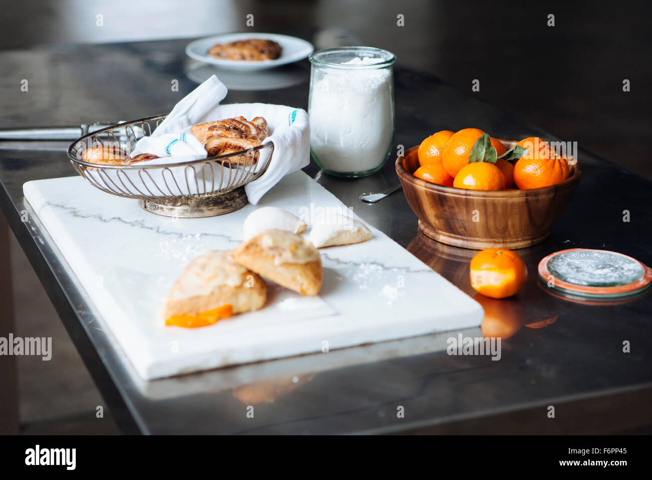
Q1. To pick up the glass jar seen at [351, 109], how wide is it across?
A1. About 10.2 cm.

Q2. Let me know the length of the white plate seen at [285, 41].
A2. About 22.3 cm.

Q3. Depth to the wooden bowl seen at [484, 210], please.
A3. About 110.0 cm.

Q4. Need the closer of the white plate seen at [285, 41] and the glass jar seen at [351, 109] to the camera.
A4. The glass jar.

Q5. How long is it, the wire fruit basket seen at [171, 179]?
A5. About 20.6 cm.

